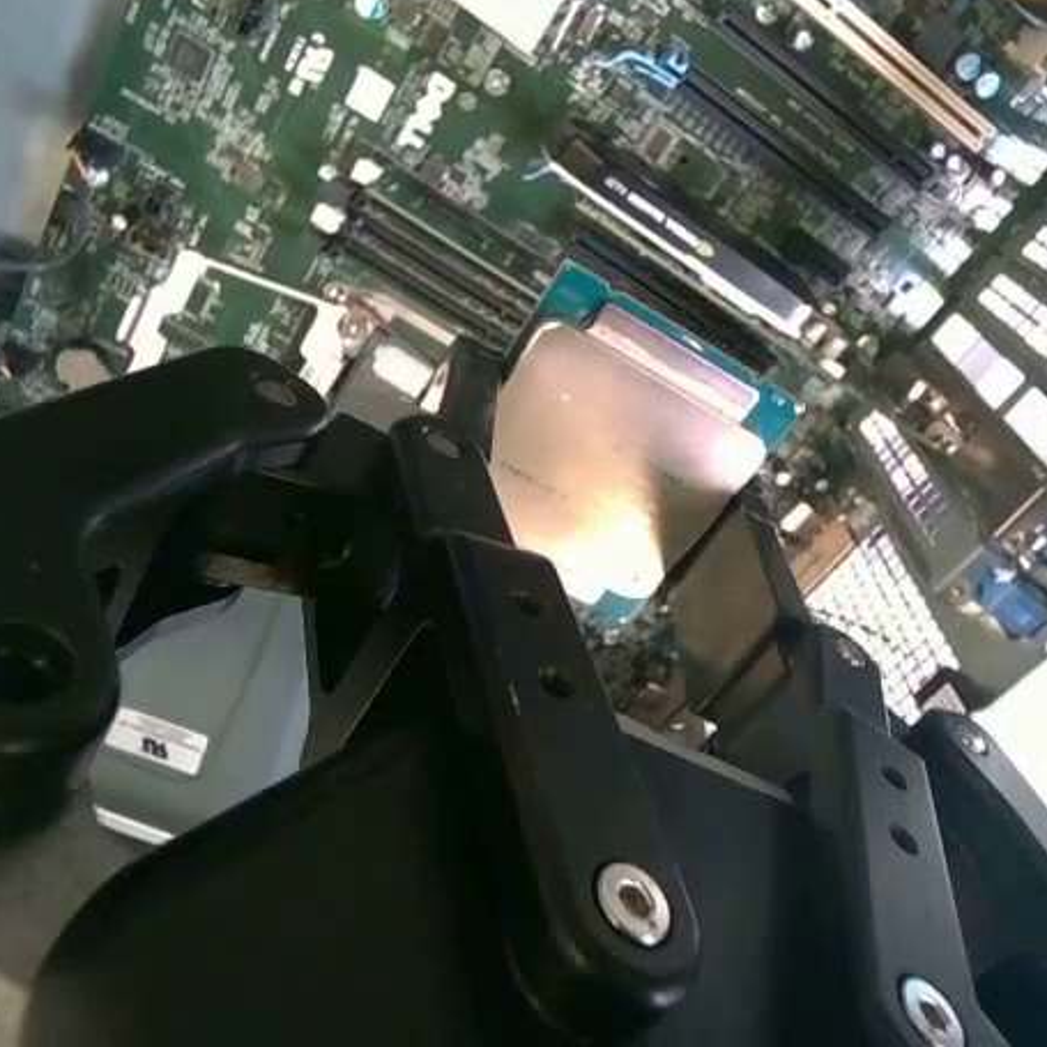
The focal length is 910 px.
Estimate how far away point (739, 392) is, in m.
0.140
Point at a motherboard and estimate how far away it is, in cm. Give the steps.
Location: (341, 139)
Edge pixels: (79, 175), (1043, 166)
Apparent size = √((1043 − 79)² + (175 − 166)²) = 964 px
Real size ≈ 33.1 cm
Depth = focal length × real size / apparent size = 910 × 33.1 / 964 = 31.2 cm
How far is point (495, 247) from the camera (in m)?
0.325
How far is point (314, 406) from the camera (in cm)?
10.7
